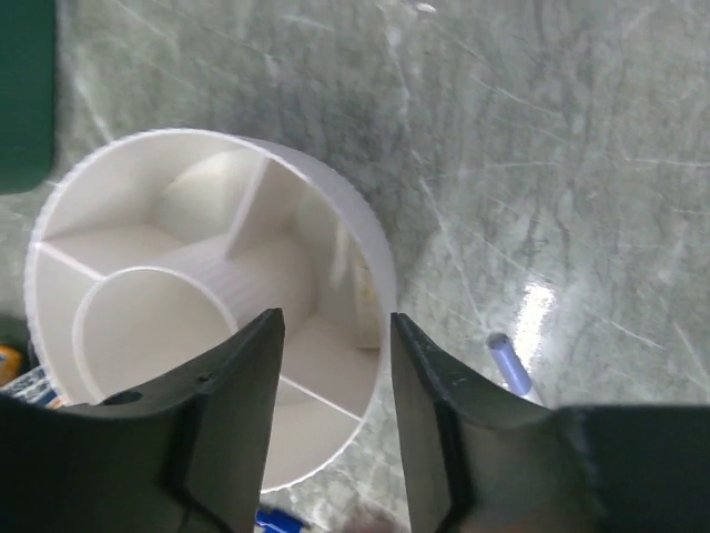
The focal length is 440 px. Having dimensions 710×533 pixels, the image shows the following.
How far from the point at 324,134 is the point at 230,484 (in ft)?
0.614

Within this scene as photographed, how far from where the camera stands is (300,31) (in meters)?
0.226

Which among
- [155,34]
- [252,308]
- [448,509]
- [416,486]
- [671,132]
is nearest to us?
[448,509]

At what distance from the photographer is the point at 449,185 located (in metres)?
0.231

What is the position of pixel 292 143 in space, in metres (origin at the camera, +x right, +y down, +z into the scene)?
(-0.034, -0.069, 0.240)

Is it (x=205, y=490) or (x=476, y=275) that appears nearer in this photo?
(x=205, y=490)

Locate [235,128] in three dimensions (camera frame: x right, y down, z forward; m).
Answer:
(-0.066, -0.079, 0.243)

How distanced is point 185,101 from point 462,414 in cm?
24.2

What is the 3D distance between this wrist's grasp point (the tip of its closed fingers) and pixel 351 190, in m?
0.095

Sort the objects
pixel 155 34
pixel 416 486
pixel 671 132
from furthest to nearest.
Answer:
pixel 155 34
pixel 671 132
pixel 416 486

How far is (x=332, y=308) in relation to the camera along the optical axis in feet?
0.818

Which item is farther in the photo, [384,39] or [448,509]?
[384,39]

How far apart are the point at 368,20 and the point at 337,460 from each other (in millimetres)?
259

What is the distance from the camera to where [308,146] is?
239mm

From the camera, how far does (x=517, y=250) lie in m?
0.233

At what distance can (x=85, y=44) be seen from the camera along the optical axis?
0.247 meters

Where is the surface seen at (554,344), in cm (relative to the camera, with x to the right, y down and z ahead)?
(11.2, 4.2, 24.0)

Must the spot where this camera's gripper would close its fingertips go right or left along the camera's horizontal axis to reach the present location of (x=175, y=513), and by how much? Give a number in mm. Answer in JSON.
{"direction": "left", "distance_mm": 23}

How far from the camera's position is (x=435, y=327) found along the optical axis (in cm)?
24.9

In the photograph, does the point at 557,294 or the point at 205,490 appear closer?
the point at 205,490

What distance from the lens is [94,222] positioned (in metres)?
0.195

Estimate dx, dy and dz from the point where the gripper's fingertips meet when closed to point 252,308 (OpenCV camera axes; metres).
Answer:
(-0.032, -0.003, 0.014)

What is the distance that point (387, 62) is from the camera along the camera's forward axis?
222mm

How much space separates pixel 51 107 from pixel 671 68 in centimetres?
33.1

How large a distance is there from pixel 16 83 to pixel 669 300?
0.362 metres

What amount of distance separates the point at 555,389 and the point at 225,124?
0.240 metres

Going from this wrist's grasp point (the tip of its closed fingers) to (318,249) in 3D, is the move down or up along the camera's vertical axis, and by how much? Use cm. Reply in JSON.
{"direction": "up", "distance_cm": 2.9}
